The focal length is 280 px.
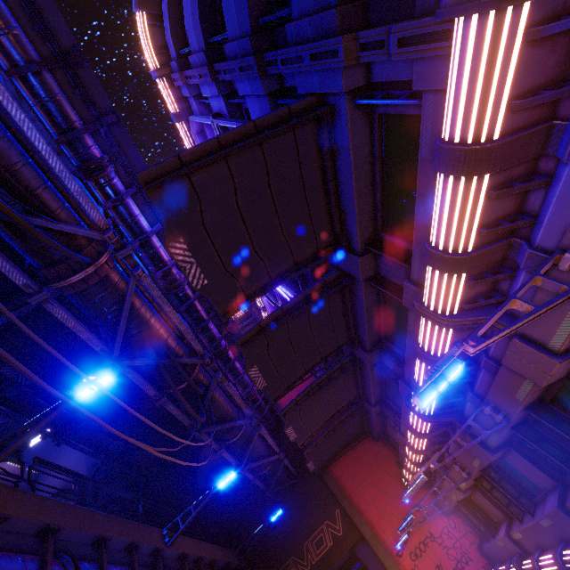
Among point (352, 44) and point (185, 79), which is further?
point (185, 79)

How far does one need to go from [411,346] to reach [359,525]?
1283 centimetres

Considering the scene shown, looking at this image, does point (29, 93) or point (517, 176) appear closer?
point (517, 176)

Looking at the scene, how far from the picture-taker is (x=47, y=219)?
17.0ft

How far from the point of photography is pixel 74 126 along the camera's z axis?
7.94 meters

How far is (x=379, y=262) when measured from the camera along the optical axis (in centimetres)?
841

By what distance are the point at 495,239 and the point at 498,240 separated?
0.27ft

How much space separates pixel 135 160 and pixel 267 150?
616 cm

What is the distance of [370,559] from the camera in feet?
52.2

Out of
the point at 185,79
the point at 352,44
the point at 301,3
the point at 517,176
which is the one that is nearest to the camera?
the point at 517,176

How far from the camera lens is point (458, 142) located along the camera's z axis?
12.9 ft

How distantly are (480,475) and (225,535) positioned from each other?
53.4 feet

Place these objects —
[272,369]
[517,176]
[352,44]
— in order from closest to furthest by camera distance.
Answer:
[517,176]
[352,44]
[272,369]

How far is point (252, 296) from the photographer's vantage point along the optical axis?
25.7 feet

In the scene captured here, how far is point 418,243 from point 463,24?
3765 millimetres

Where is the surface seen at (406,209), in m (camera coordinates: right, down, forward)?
(2.95, -1.83, 6.91)

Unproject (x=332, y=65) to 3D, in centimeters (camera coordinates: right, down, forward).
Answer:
(86, -398, 516)

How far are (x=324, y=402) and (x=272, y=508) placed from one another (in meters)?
10.9

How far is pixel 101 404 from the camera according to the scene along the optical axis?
46.3 ft

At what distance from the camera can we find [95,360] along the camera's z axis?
42.3ft

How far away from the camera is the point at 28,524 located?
6.66 meters

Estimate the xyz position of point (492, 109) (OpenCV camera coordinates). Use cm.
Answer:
(254, -216, 349)

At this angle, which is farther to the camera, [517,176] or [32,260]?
[32,260]
